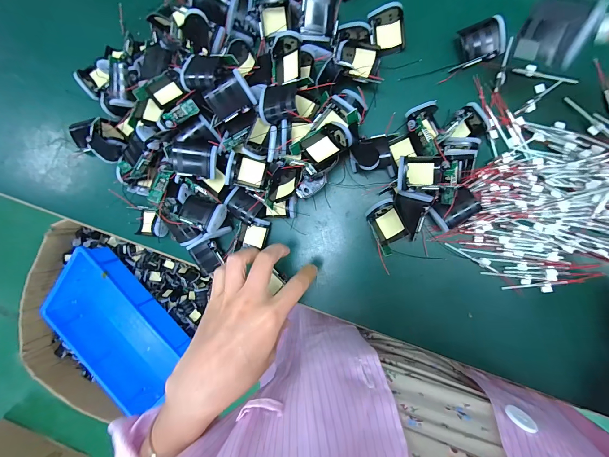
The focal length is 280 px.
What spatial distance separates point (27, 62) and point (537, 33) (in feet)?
2.199

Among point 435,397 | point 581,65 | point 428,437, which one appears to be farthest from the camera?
point 581,65

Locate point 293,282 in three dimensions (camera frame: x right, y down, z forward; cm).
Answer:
(-1.0, 4.9, 26.0)

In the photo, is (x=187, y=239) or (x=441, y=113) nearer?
(x=441, y=113)

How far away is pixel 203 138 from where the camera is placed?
0.303 meters

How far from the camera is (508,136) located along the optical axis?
0.297 m

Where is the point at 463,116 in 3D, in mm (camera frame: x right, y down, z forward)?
(159, -113, 285)

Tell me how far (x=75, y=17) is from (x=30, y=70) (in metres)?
0.148

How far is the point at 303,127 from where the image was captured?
0.987 feet

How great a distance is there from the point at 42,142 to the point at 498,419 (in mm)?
576

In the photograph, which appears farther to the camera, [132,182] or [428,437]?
[132,182]

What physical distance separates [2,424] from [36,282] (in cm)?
96.3

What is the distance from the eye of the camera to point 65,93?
1.429ft

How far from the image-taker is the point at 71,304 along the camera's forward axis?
836mm

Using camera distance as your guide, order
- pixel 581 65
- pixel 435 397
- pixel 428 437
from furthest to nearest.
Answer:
pixel 581 65
pixel 435 397
pixel 428 437

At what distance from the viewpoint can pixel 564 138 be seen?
0.287m

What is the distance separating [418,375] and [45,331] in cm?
115.7

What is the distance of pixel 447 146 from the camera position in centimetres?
29.1

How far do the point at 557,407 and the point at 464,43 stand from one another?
1.238 ft

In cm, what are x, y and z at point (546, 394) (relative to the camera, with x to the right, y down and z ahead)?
(25.8, 17.7, 30.3)

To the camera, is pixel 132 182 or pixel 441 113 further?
pixel 132 182

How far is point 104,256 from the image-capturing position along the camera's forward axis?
0.753 metres

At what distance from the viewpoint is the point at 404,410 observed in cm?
20.1
